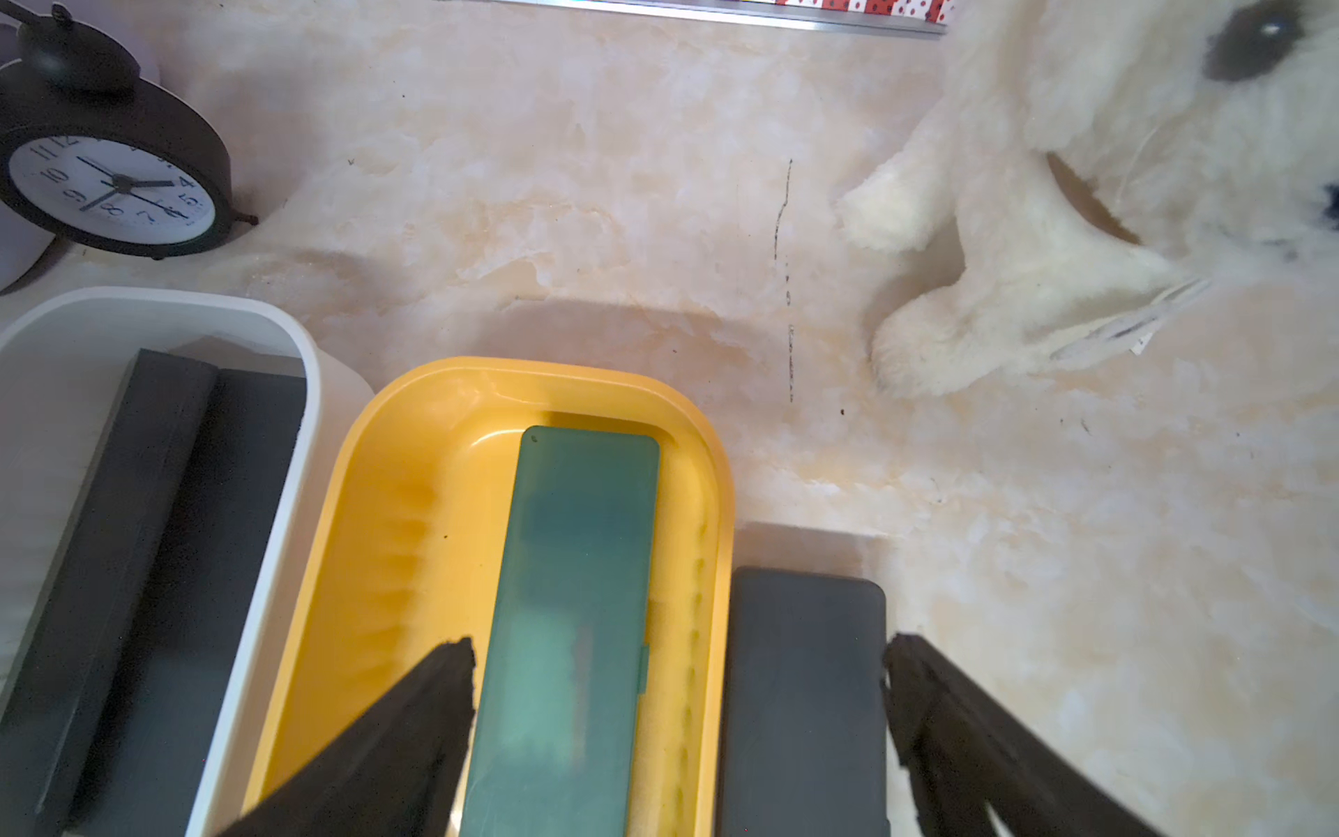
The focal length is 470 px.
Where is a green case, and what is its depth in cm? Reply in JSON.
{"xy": [565, 678], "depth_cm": 20.6}
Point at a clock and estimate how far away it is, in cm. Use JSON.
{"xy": [118, 176], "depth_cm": 25.0}
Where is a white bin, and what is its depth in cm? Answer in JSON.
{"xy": [169, 323], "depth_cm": 23.1}
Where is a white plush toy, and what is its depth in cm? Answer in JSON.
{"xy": [1123, 146], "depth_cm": 12.3}
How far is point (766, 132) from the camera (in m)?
0.304
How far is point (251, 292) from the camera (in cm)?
28.7
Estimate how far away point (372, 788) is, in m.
0.069
